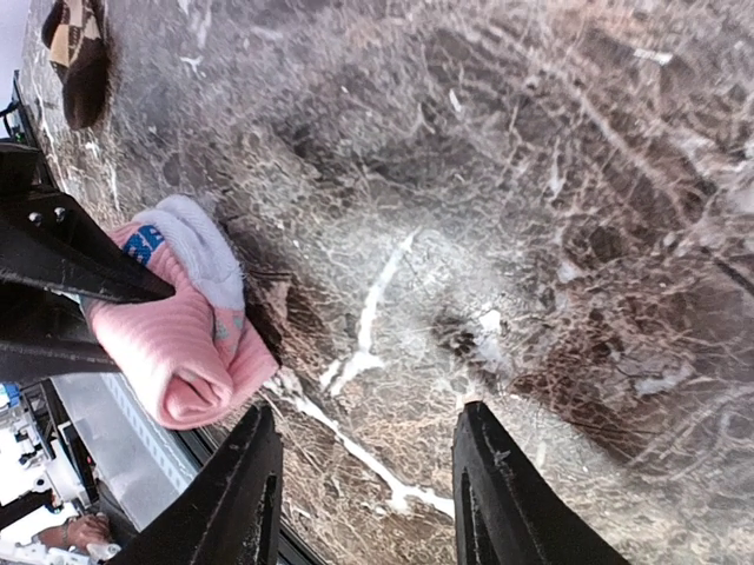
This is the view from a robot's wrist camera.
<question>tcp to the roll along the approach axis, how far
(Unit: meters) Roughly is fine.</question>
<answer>Around 0.04 metres</answer>
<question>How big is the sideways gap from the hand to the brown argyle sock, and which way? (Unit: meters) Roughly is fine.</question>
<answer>Left 0.19 metres</answer>
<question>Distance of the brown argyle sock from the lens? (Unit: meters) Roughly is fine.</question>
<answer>Around 0.18 metres</answer>
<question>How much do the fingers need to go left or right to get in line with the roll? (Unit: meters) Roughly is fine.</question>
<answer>Left 0.06 metres</answer>
